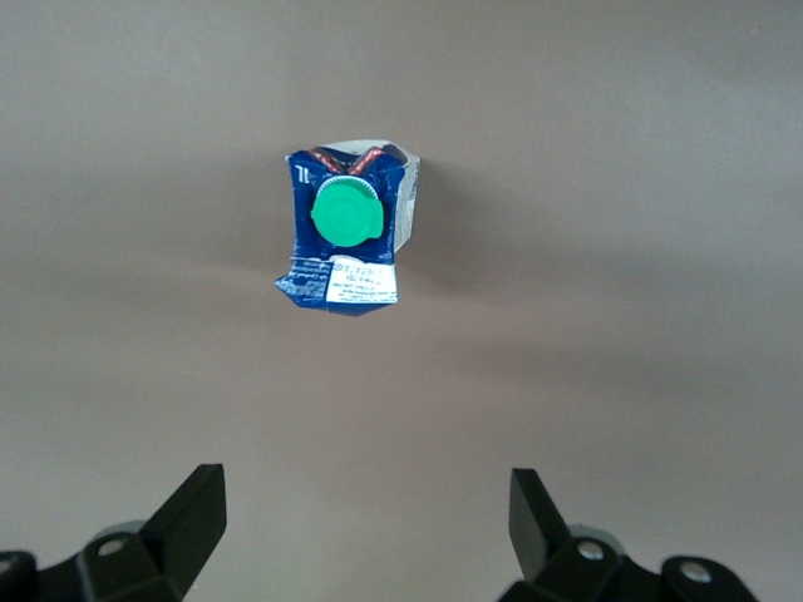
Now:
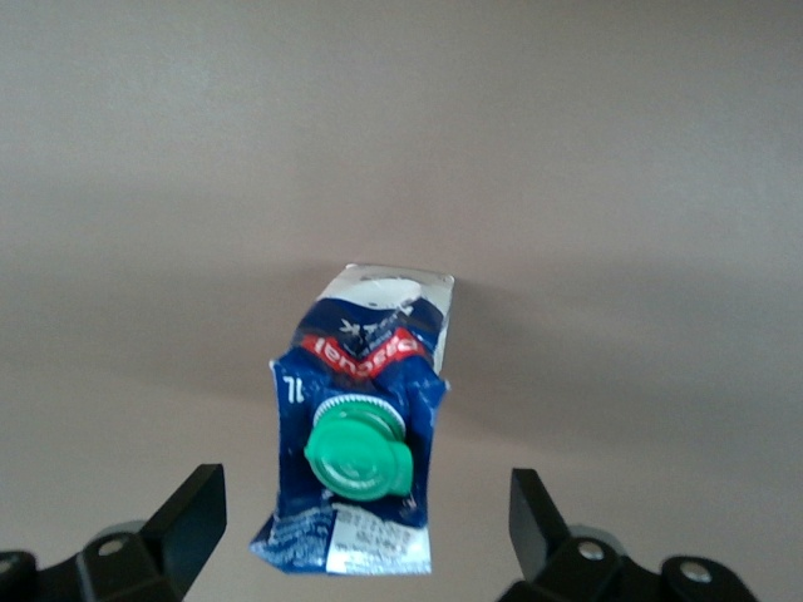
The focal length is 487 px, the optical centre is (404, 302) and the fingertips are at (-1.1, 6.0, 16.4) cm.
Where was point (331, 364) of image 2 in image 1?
[327, 166]
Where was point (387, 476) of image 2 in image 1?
[367, 223]
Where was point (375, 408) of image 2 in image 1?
[358, 182]
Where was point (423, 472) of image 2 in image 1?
[391, 225]
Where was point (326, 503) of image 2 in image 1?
[326, 258]
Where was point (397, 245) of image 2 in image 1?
[373, 130]
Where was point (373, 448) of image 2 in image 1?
[357, 205]
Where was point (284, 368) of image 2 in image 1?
[295, 159]
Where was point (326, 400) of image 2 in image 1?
[324, 181]
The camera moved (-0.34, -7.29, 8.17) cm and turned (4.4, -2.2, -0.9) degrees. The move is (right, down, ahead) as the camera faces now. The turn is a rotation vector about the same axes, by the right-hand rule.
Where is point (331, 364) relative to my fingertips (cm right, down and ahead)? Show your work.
Same point in image 1: (327, 166)
Lens distortion: small
Corrected for the turn = (327, 166) rotated by (-4.4, 2.2, 0.9) degrees = (349, 205)
Parallax in y = 205 - 364 = -159 px
Pixels from centre = 205 - 302 = -97 px
Depth = (focal length * move down - pixels from centre * move ahead) / parallax = (487 * (-7.29) - (-97) * 8.17) / (-159) = (-3550.23 - (-792.49)) / (-159) = -2757.74 / (-159) = 17.3 cm
Right of the camera = (x - centre x) * depth / focal length = (331 - 404) * 17.3 / 487 = -2.6 cm
Down from the camera = (y - centre y) * depth / focal length = (364 - 302) * 17.3 / 487 = 2.2 cm
From the fingertips = (right, down, depth) - fingertips = (-2.6, 2.2, 17.3) - (-1.1, 6.0, 16.4) = (-1.5, -3.8, 0.9) cm
Would closing now pinch that exact spot? no
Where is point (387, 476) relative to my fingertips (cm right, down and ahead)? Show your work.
Same point in image 1: (367, 223)
Lens distortion: small
Corrected for the turn = (367, 223) rotated by (-4.4, 2.2, 0.9) degrees = (387, 261)
Parallax in y = 261 - 476 = -215 px
Pixels from centre = 261 - 302 = -41 px
Depth = (focal length * move down - pixels from centre * move ahead) / parallax = (487 * (-7.29) - (-41) * 8.17) / (-215) = (-3550.23 - (-334.97)) / (-215) = -3215.26 / (-215) = 15.0 cm
Right of the camera = (x - centre x) * depth / focal length = (387 - 404) * 15.0 / 487 = -0.5 cm
Down from the camera = (y - centre y) * depth / focal length = (476 - 302) * 15.0 / 487 = 5.4 cm
From the fingertips = (right, down, depth) - fingertips = (-0.5, 5.4, 15.0) - (-1.1, 6.0, 16.4) = (0.6, -0.6, -1.4) cm
Would closing now pinch that exact spot? yes
